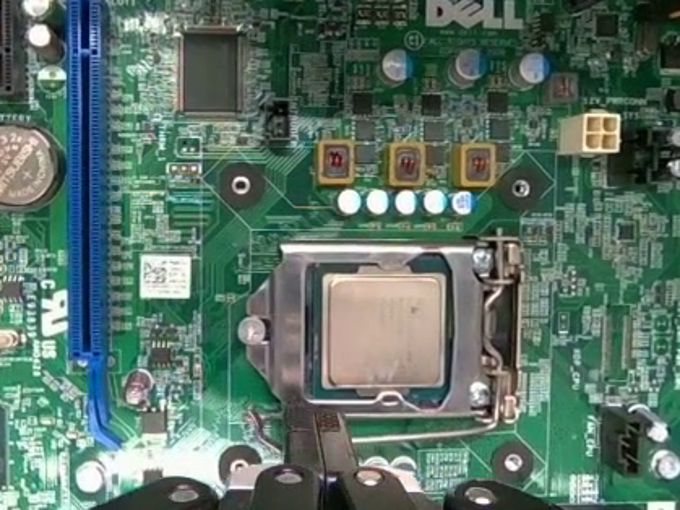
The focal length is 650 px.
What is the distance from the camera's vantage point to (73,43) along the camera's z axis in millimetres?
148

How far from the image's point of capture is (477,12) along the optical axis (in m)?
0.173

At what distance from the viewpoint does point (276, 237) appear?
0.170m

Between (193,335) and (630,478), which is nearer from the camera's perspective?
(193,335)

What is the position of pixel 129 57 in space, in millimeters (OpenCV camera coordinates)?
(-55, -51, 160)

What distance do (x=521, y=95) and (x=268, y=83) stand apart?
6.8 cm

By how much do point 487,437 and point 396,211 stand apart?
0.068m

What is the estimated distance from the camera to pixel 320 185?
0.168m

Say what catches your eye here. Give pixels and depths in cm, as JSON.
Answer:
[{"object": "motherboard", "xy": [257, 72], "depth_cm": 16.5}]

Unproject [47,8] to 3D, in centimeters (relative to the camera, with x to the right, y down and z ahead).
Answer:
(-6.9, -5.9, 14.5)

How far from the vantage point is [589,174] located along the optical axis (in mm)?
181

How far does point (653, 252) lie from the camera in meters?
0.186

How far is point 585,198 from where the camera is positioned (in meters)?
0.181

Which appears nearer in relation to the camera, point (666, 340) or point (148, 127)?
point (148, 127)

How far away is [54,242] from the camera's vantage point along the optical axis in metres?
0.161

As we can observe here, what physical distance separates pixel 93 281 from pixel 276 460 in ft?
0.223

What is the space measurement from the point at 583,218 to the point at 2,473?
170 mm
